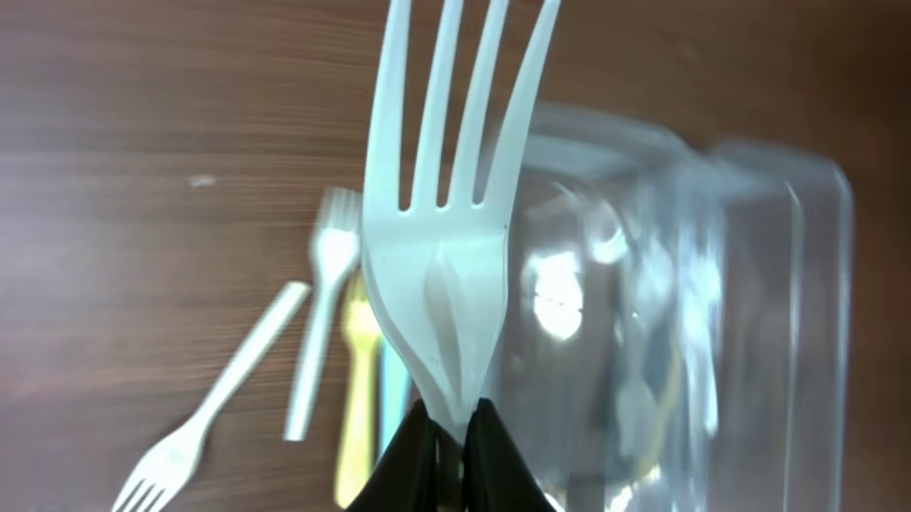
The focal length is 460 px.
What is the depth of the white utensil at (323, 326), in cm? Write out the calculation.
True size ~ 15.2 cm
Edges: (311, 417), (343, 189)
Size in pixels = sqrt((343 - 311)**2 + (417 - 189)**2) = 230 px
Depth = focal length * true size / size in pixels = 460 * 15.2 / 230 = 30.4 cm
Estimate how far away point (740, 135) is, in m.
0.436
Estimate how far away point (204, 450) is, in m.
0.280
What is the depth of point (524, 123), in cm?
35.8
